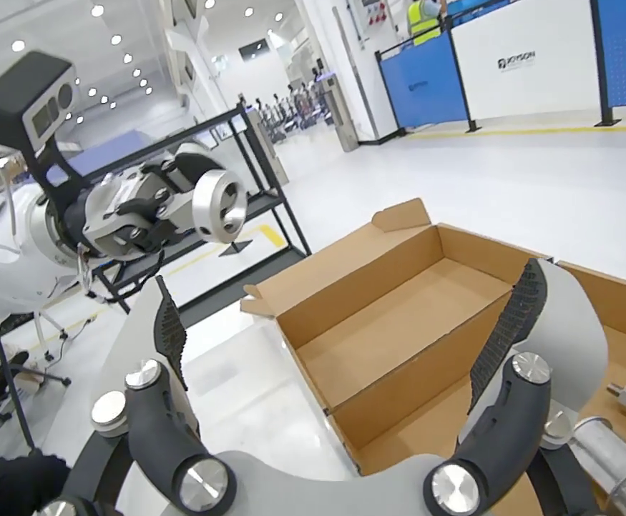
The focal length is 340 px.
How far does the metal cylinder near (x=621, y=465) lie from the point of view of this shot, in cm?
21.1
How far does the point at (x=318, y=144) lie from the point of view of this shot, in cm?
512.7
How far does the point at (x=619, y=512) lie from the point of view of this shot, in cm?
20.3
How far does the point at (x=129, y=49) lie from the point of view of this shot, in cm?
558.5
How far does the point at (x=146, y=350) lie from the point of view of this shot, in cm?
9.4
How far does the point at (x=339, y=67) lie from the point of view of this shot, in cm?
397.2
